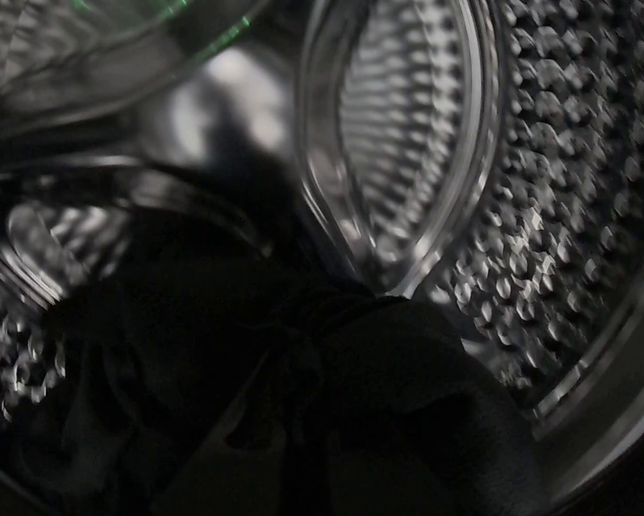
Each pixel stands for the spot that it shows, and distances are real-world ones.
Measured point to point, the spot at 531,78 and the spot at 380,252 are twenty-two centimetres apart.
The depth of the spot at 531,78 is seventeen centimetres.
Weighing the spot at 496,178 against the spot at 530,59 for camera distance, the nearer is the spot at 530,59.
